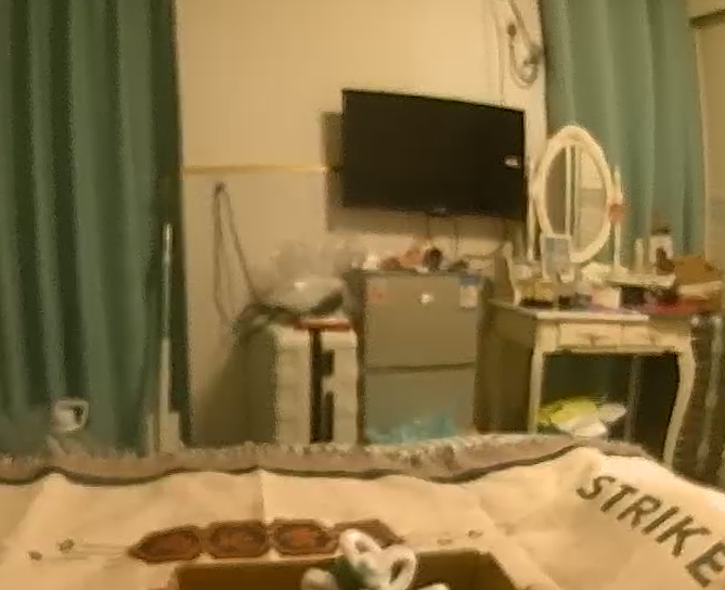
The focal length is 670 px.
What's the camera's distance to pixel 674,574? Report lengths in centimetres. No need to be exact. I'd say 49 centimetres.
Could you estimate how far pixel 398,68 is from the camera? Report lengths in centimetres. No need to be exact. About 242 centimetres from the camera.
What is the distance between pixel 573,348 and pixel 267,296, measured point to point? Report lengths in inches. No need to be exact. I'd say 42 inches.
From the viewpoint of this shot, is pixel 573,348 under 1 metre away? no
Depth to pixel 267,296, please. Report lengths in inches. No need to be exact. 90 inches or so.
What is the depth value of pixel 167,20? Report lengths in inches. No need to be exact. 87 inches from the camera.
